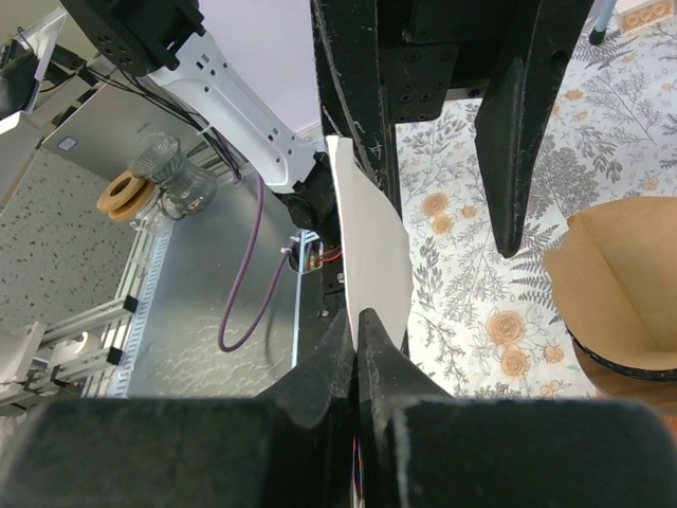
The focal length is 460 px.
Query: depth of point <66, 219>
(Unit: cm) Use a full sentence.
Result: The camera is separated from point <66, 219> by 225.6 cm.
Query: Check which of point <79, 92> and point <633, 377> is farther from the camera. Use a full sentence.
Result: In this photo, of point <79, 92> and point <633, 377>, the more distant one is point <79, 92>.
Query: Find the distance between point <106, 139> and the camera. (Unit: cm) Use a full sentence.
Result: In camera coordinates, point <106, 139> has a depth of 99.0 cm.
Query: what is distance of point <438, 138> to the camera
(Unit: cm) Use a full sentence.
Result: Looking through the camera, point <438, 138> is about 70.8 cm away.
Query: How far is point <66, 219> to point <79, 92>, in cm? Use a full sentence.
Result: The estimated distance from point <79, 92> to point <66, 219> is 163.9 cm.
